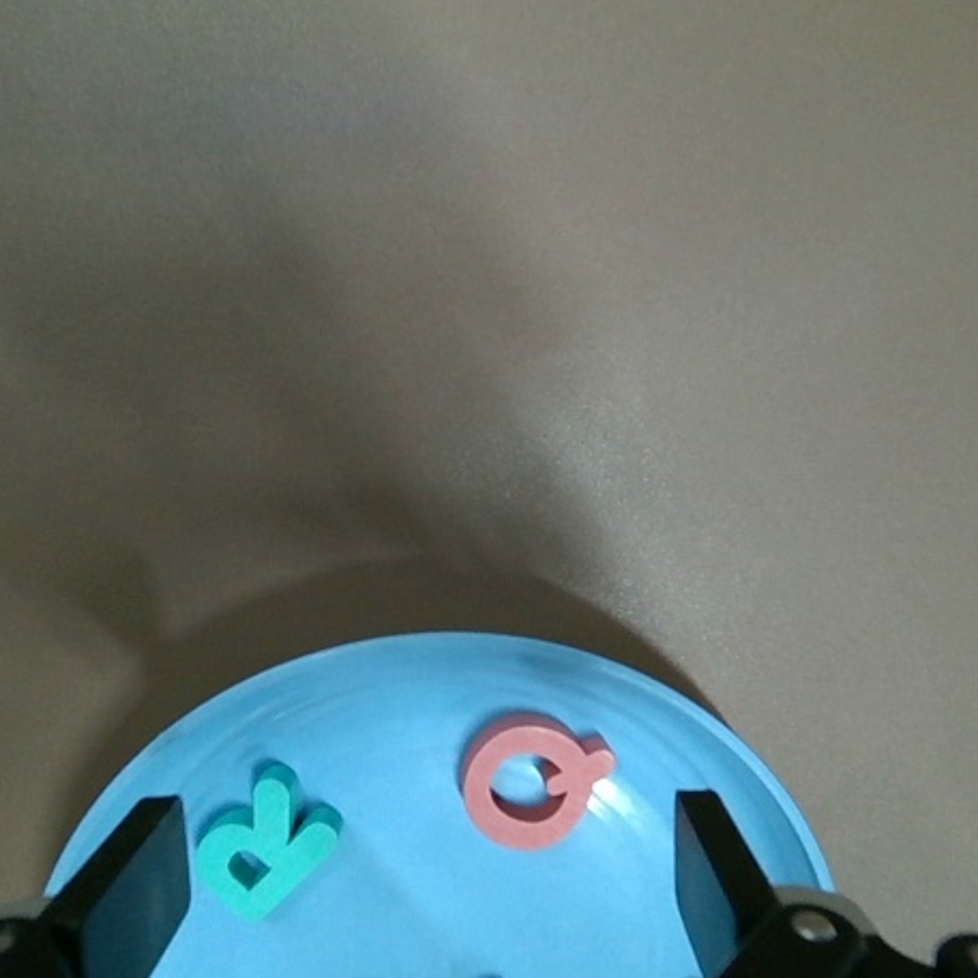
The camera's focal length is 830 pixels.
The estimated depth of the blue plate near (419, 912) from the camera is twenty-one centimetres.
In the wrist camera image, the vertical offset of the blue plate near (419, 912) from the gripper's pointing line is five centimetres down.
